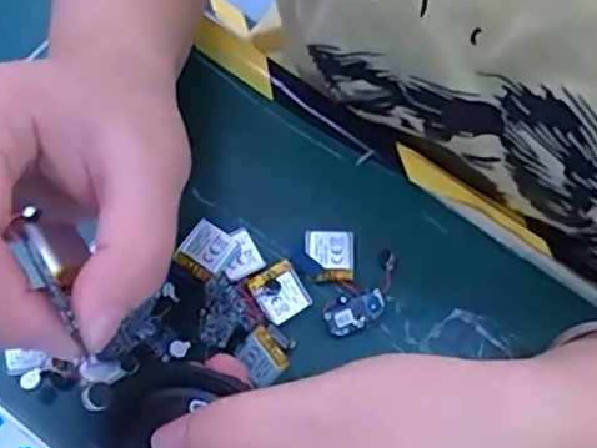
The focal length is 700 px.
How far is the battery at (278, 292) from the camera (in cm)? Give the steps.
Endpoints: (263, 269), (294, 317)
Real size ≈ 2.5 cm
Size in the image = √((294 − 263)² + (317 − 269)²) = 57 px
Depth = focal length × real size / size in the image = 700 × 2.5 / 57 = 30.7 cm
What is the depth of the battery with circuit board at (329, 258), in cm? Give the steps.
Endpoints: (329, 230), (329, 280)
Real size ≈ 2.3 cm
Size in the image = 280 − 230 = 50 px
Depth = focal length × real size / size in the image = 700 × 2.3 / 50 = 32.2 cm
